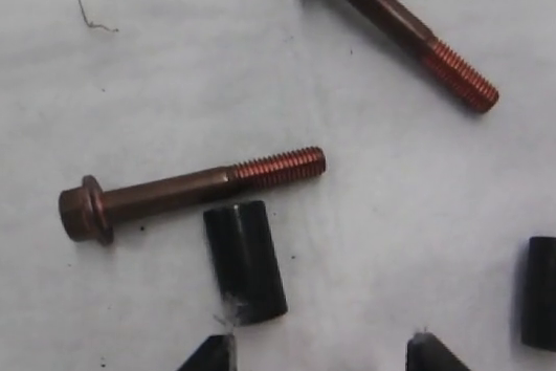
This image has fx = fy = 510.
From where the picture was taken, the copper bolt at (182, 193) is about 6 inches away.
The direct distance between the black sleeve at (245, 263) and the white cloth at (328, 137) works out to 2 inches.
